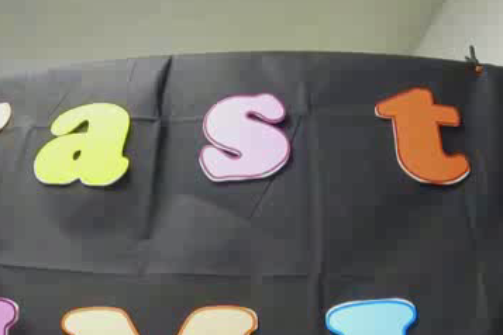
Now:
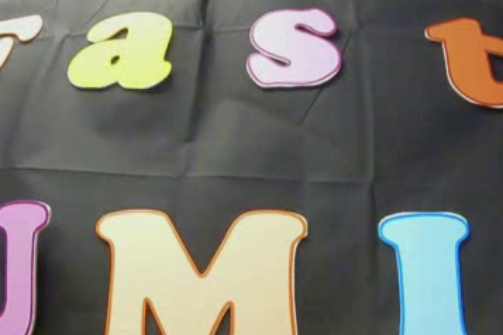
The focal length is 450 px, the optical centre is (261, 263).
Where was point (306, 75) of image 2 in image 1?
[256, 167]
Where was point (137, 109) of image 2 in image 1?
[98, 205]
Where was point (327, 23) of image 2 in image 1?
[277, 108]
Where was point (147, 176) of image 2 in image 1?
[108, 274]
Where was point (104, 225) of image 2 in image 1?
[69, 322]
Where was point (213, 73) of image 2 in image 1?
[168, 168]
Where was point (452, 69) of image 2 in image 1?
[402, 147]
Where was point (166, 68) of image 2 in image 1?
[124, 164]
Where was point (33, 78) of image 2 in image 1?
[2, 171]
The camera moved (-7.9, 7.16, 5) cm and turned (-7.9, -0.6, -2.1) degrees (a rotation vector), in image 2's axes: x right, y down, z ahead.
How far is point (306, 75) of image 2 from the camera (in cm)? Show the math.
In image 1: (256, 167)
Lens distortion: too large to triangulate
Depth by eye: about 81.2 cm
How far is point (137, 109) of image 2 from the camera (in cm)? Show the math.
In image 1: (98, 205)
Lens distortion: too large to triangulate
Depth by eye: about 78.6 cm
